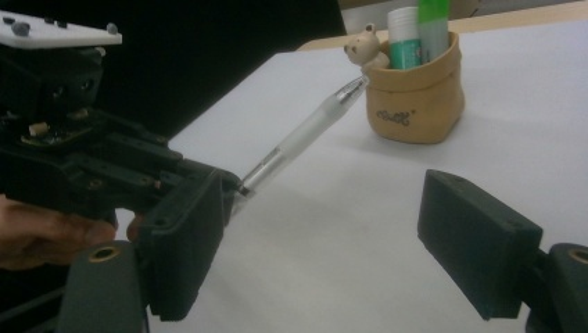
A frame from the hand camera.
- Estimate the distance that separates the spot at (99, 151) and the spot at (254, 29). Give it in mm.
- 1151 mm
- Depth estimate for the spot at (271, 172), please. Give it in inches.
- 6.5 in
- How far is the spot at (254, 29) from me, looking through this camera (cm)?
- 120.0 cm
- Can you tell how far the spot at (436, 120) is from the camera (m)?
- 0.251 m
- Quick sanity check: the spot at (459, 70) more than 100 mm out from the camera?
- Yes
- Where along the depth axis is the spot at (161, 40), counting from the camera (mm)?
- 1009 mm
